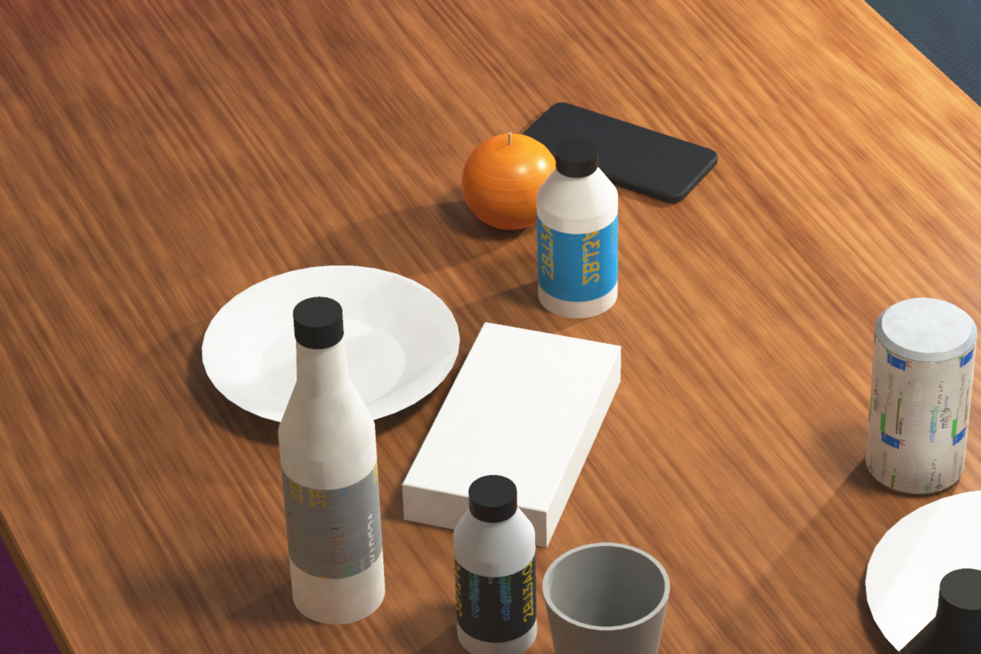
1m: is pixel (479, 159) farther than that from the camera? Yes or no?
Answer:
Yes
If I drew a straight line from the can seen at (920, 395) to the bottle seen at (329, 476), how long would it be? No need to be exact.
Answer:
Roughly 0.4m
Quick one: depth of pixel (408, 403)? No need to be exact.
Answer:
Roughly 2.1m
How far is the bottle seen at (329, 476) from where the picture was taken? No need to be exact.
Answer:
Roughly 1.8m
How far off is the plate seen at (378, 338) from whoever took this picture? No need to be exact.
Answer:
Roughly 2.1m
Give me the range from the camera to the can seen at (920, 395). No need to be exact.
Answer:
Roughly 1.9m
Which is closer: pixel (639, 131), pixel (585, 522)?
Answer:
Pixel (585, 522)
